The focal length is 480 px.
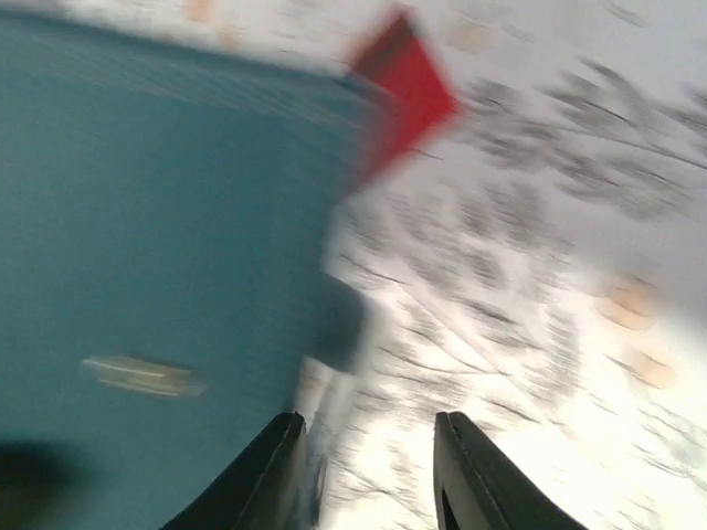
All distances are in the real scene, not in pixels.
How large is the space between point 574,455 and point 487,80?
0.377 feet

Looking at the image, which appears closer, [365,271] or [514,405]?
[514,405]

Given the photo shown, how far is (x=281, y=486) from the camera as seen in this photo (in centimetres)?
7.2

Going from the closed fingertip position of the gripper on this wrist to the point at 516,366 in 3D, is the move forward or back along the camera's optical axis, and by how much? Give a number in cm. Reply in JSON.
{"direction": "forward", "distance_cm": 4.7}

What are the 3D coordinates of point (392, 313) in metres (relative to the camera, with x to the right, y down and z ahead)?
(0.014, 0.018, 0.173)

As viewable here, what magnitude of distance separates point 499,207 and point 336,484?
0.13 metres

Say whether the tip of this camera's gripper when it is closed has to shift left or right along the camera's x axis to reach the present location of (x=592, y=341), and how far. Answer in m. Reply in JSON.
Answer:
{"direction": "right", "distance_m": 0.061}

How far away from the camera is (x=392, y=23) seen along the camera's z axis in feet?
0.56

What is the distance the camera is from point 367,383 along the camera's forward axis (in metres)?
0.18

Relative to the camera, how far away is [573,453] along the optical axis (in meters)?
0.13

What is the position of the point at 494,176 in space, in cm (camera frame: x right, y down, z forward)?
(4.4, -2.8, 14.7)

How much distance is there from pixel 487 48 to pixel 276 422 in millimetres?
128

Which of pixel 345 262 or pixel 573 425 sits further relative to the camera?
pixel 345 262

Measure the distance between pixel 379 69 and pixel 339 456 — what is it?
0.500 ft

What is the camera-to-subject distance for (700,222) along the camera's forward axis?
0.11m

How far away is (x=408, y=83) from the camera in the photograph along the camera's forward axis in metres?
0.17

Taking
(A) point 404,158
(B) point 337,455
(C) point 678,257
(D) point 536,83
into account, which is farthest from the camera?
(B) point 337,455

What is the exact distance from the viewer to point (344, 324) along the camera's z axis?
0.620ft

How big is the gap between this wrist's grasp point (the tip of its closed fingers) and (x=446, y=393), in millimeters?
70

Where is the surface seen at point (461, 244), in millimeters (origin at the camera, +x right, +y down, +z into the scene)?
(35, -7, 154)

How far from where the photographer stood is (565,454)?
133mm

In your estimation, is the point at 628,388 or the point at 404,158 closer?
the point at 628,388

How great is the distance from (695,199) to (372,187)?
10.2 cm

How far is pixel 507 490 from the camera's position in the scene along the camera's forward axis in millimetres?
60

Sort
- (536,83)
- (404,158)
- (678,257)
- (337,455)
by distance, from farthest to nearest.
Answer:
(337,455), (404,158), (536,83), (678,257)

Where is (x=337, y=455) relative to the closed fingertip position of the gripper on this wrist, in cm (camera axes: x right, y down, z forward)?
(-1.1, 4.3, 9.8)

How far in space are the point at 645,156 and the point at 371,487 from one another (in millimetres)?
146
